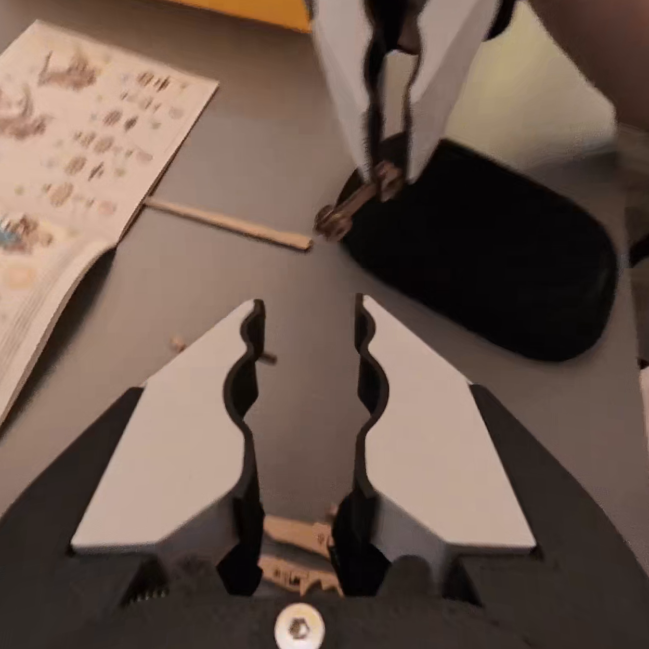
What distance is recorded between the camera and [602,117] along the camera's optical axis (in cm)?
37.9

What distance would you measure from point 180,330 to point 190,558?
6.91 inches

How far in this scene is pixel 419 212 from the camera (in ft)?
0.881

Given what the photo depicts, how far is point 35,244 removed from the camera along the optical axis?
0.220 m

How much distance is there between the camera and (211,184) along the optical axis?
0.275 meters

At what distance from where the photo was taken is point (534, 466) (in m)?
0.075

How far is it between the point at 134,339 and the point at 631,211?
165.9cm

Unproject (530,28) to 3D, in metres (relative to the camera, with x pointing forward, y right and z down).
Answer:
(0.421, 0.198, -0.283)

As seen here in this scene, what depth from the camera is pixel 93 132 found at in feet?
0.900

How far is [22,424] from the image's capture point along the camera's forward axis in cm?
19.3

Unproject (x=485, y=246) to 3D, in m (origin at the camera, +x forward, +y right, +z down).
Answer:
(0.265, 0.100, -0.047)

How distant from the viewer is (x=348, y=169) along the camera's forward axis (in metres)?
0.301

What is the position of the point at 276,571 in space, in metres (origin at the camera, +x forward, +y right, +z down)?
(0.183, -0.022, 0.111)

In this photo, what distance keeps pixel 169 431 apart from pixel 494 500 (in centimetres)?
6.0

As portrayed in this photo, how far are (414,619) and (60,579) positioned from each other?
4.9 cm

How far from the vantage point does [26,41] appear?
300 millimetres
